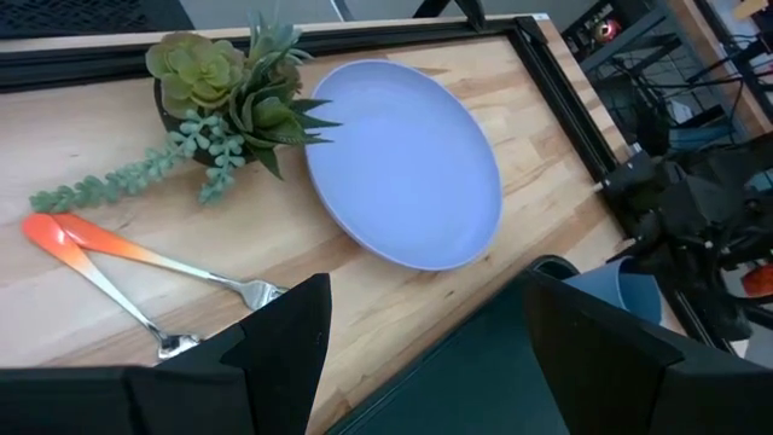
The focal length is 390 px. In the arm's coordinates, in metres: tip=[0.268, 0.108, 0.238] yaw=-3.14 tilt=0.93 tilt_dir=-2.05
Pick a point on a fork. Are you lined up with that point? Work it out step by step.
Fork: pixel (193, 272)
Where the gripper would land, going straight down: (235, 364)
Offset right in the picture ~ -0.043 m
Offset up in the picture ~ 0.066 m
Picture right, in the arm's axes = (cos(yaw), sin(yaw)) = (cos(-3.14), sin(-3.14)) = (-1.000, -0.002)
Picture up, in the arm's axes = (-sin(yaw), cos(yaw)) = (0.002, -1.000)
Move = offset right * picture right + offset up * picture up = -0.043 * (-1.000, -0.002) + 0.066 * (0.002, -1.000) = (0.043, -0.066) m
Target = tip + move = (0.268, 0.108) + (0.043, -0.066) = (0.311, 0.042) m
Distance to move = sqrt(0.043**2 + (-0.066)**2) = 0.079 m
Lined up (within 0.02 m)? 0.079 >= 0.02, so no
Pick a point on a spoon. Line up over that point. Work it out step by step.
Spoon: pixel (121, 300)
Where the gripper would land, going straight down: (235, 364)
Offset right in the picture ~ -0.085 m
Offset up in the picture ~ 0.039 m
Picture right, in the arm's axes = (cos(yaw), sin(yaw)) = (cos(-3.14), sin(-3.14)) = (-1.000, -0.002)
Picture up, in the arm's axes = (-sin(yaw), cos(yaw)) = (0.002, -1.000)
Move = offset right * picture right + offset up * picture up = -0.085 * (-1.000, -0.002) + 0.039 * (0.002, -1.000) = (0.085, -0.039) m
Target = tip + move = (0.268, 0.108) + (0.085, -0.039) = (0.353, 0.069) m
Distance to move = sqrt(0.085**2 + (-0.039)**2) = 0.094 m
Lined up before the move (within 0.02 m)? 0.094 >= 0.02, so no
